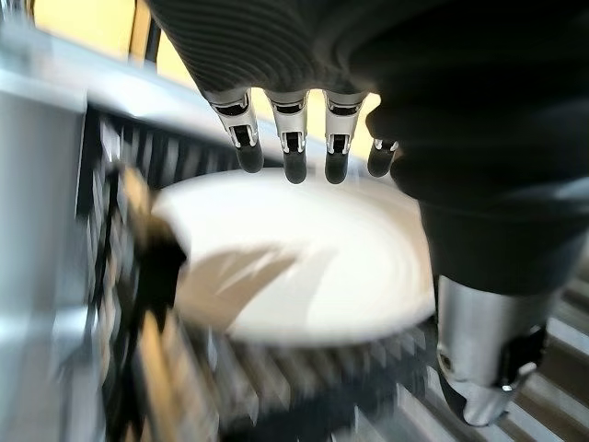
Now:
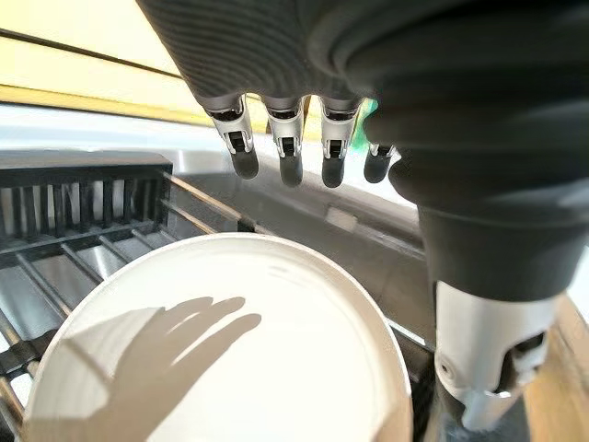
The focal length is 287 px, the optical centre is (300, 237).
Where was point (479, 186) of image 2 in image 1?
on the gripper
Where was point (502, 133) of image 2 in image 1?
on the gripper
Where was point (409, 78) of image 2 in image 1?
on the gripper
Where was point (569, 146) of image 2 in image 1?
on the gripper
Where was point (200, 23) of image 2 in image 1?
on the gripper
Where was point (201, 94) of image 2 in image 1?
on the gripper
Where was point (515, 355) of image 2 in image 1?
on the gripper
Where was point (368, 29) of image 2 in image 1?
on the gripper
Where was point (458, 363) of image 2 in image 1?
on the gripper
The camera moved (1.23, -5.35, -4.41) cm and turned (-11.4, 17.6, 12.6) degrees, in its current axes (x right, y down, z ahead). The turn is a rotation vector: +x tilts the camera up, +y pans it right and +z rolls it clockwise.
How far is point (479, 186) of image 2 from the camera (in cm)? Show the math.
Match in image 1: it moves with the camera, so can't triangulate
Estimated depth ≈ 5.4 cm
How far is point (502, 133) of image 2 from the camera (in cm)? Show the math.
Match in image 1: it moves with the camera, so can't triangulate
Estimated depth ≈ 4.8 cm
